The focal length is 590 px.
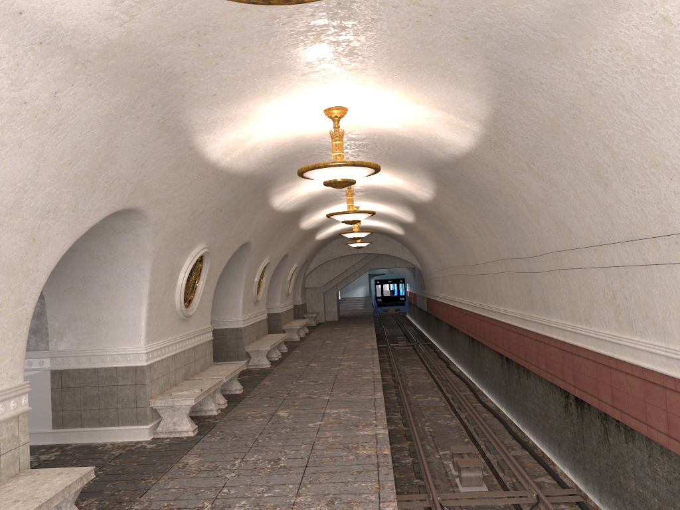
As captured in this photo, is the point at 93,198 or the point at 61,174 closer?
the point at 61,174

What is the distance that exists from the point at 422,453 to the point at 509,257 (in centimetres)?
354

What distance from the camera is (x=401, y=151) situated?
356 inches

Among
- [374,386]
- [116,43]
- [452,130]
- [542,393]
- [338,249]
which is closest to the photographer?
[116,43]

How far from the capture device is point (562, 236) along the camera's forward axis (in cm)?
703

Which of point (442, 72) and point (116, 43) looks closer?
point (116, 43)

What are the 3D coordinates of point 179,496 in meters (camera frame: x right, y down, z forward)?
(-1.52, 2.28, 5.57)

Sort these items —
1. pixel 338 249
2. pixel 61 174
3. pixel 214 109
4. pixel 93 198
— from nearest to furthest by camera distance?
1. pixel 61 174
2. pixel 93 198
3. pixel 214 109
4. pixel 338 249

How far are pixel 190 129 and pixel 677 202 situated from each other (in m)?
4.43

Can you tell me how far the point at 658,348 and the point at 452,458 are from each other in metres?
4.88

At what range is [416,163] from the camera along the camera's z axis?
9.58 meters

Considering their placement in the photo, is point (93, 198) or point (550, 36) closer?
point (550, 36)

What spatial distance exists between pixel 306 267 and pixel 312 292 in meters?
2.85

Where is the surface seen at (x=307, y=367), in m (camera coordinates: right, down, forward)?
(-0.75, 2.57, 13.46)

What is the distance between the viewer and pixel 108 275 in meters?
7.66

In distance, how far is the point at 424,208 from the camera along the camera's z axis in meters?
13.7

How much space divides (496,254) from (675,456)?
18.9 ft

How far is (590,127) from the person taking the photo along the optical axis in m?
4.76

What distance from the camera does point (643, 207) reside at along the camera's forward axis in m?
4.88

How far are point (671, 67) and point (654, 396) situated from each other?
330 cm

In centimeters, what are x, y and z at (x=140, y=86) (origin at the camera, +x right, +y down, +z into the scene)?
(-158, -133, 466)

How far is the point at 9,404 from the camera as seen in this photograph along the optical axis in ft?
15.8

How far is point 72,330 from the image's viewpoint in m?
7.83
